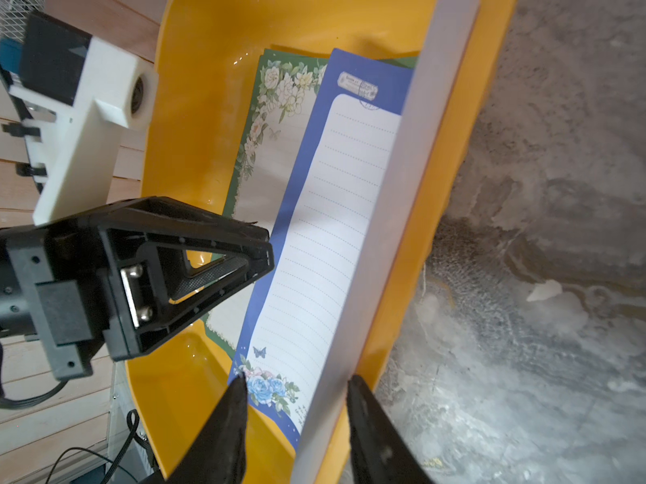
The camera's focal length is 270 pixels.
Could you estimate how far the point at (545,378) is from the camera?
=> approximately 5.0 inches
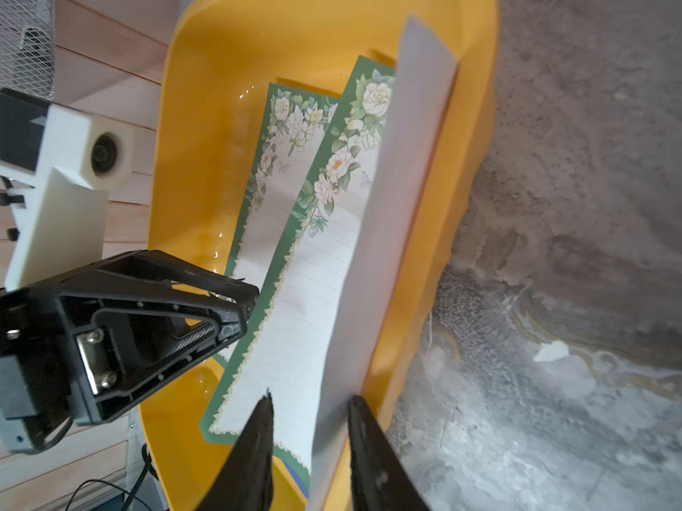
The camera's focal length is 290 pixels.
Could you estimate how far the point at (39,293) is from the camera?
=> approximately 4.2 inches
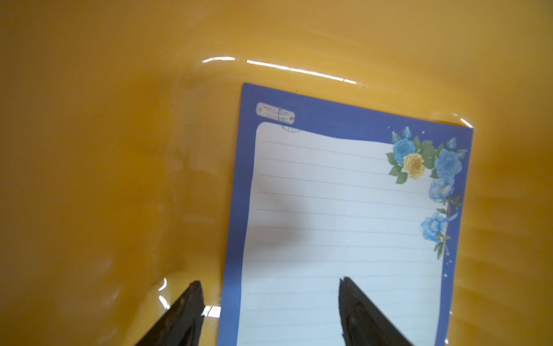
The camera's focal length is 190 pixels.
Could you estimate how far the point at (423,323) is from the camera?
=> approximately 5.5 inches
